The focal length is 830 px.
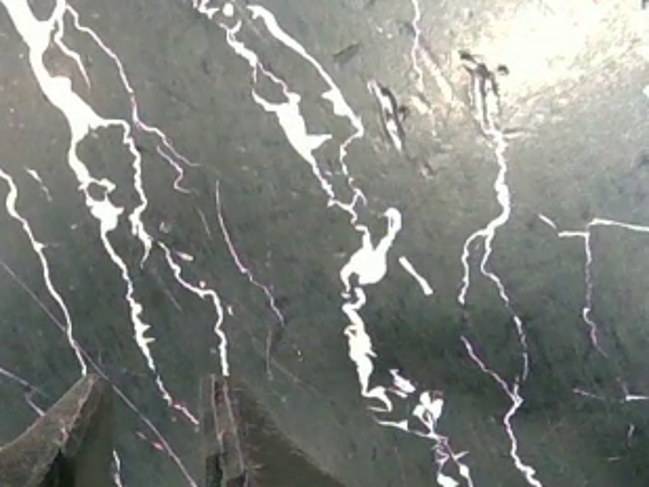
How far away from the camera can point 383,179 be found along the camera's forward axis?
0.686ft

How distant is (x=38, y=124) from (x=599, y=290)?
0.16 metres

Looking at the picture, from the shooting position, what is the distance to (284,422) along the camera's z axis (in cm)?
22.7

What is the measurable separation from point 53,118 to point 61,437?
0.16 metres

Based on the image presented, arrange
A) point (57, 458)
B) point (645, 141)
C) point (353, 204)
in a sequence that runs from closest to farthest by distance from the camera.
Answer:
point (57, 458) < point (645, 141) < point (353, 204)

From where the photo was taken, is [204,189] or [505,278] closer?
[505,278]

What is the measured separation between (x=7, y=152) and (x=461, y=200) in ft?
0.46

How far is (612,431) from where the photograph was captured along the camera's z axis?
0.20 meters

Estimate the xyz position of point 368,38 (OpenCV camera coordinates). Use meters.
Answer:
(0.010, -0.049, 0.206)

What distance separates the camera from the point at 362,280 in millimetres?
214

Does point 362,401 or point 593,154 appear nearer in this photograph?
point 593,154

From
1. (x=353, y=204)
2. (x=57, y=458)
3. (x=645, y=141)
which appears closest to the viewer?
(x=57, y=458)

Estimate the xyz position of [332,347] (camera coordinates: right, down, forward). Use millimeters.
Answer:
(2, 28, 220)

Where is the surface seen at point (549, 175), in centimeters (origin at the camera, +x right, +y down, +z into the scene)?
(4.9, -1.5, 19.6)

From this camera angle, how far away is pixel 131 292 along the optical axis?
24.0 centimetres

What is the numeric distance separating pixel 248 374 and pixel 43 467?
0.14 m

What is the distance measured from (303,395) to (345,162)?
6.4cm

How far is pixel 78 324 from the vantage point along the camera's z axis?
24.9 cm

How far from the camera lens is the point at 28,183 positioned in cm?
24.8

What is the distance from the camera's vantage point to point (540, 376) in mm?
202

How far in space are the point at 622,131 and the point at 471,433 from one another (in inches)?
3.09

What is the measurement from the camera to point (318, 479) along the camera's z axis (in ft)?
0.31

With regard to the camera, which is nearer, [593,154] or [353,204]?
[593,154]
